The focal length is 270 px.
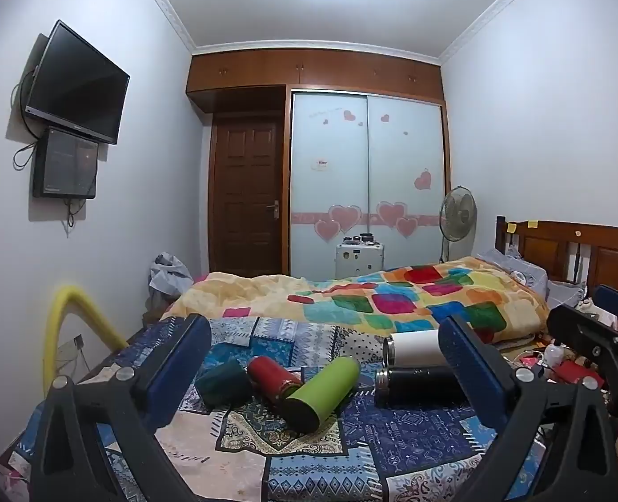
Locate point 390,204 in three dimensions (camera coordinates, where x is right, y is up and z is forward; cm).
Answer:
(72.5, 41.0, 233.8)

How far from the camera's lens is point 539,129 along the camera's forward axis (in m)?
1.06

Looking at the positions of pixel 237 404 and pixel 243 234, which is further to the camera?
pixel 243 234

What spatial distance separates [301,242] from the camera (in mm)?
2387

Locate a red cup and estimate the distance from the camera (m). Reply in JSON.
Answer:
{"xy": [274, 376], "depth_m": 0.416}

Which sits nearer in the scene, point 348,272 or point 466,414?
point 466,414

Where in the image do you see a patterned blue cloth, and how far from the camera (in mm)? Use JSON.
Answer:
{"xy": [347, 453], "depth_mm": 290}

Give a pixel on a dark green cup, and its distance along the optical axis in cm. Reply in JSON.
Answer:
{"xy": [223, 381], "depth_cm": 39.5}

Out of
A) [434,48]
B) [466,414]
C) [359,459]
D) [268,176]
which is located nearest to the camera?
[359,459]

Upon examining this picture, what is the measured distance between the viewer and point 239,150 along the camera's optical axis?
2.84m

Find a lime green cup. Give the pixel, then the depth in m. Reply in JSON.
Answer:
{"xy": [322, 393], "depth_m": 0.366}

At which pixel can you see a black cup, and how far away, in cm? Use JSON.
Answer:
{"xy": [418, 385], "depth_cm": 38.1}

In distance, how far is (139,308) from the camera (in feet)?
5.28

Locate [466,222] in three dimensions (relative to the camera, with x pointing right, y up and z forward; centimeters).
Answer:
(120.2, 21.2, 184.3)

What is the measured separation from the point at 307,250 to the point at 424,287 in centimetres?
136.1

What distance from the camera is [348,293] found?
104.5cm

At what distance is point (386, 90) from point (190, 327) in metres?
2.68

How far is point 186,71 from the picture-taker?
2016 mm

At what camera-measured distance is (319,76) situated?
2.14 meters

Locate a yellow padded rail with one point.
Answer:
(52, 329)

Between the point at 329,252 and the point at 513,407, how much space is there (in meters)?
2.34

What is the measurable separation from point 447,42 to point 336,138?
1483 mm

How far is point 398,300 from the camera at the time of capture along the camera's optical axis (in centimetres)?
101.0
